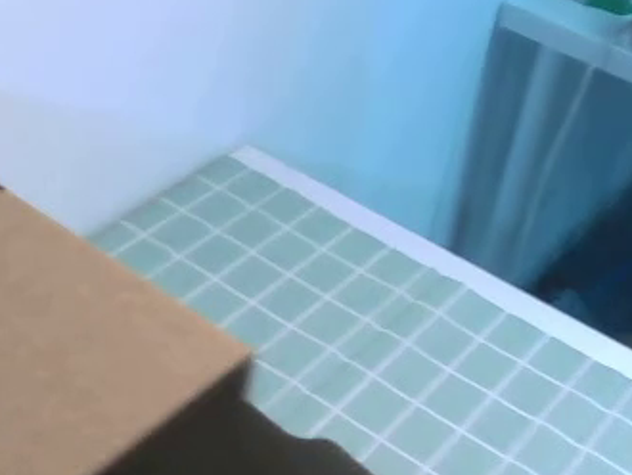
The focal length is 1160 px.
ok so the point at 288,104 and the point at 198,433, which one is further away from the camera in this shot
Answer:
point at 288,104
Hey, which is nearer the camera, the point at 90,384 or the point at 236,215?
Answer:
point at 90,384
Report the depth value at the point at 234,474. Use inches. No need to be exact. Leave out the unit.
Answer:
18
